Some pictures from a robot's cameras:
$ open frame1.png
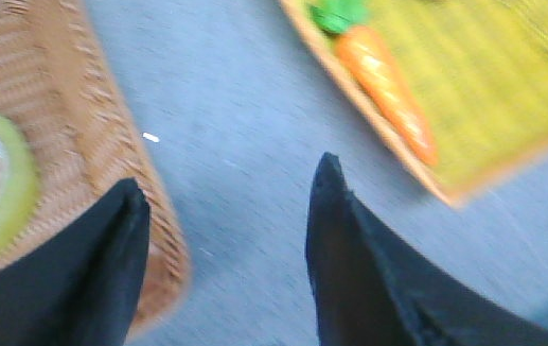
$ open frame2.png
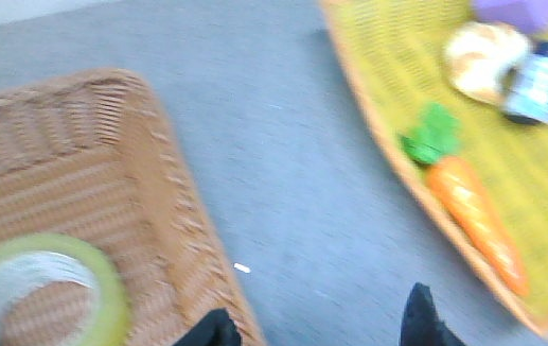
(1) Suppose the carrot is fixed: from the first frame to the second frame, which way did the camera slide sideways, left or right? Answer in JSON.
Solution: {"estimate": "left"}
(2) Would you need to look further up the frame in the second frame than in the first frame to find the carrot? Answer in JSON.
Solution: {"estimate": "no"}
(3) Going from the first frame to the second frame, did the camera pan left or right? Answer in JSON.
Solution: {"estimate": "left"}
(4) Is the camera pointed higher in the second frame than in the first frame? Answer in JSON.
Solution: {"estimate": "yes"}
